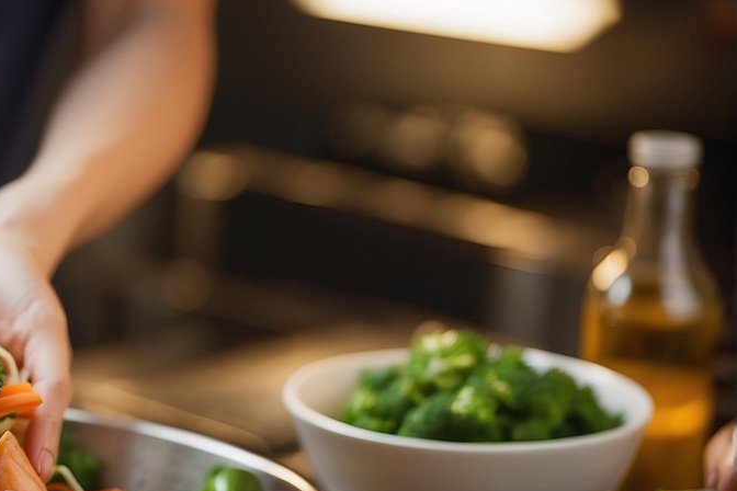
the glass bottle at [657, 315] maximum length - 19.3 centimeters
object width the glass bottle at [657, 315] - 7.5 centimeters
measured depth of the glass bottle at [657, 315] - 111.1 centimeters
